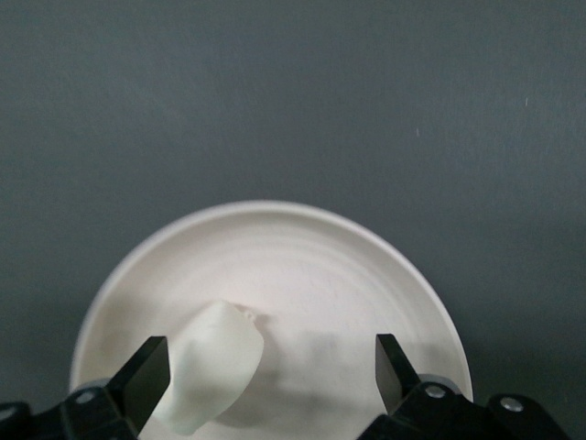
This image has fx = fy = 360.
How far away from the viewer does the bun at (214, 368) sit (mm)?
164mm
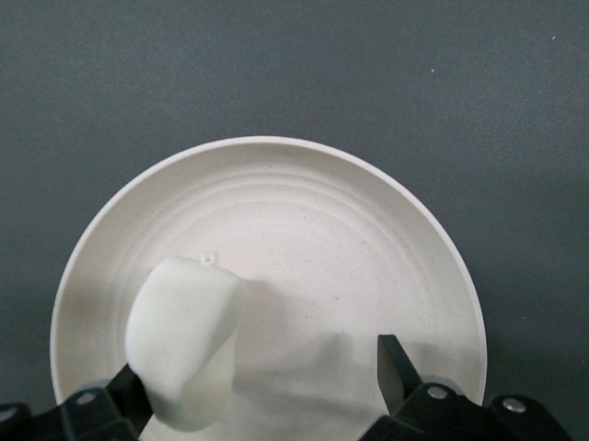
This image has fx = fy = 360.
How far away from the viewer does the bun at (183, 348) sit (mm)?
122mm
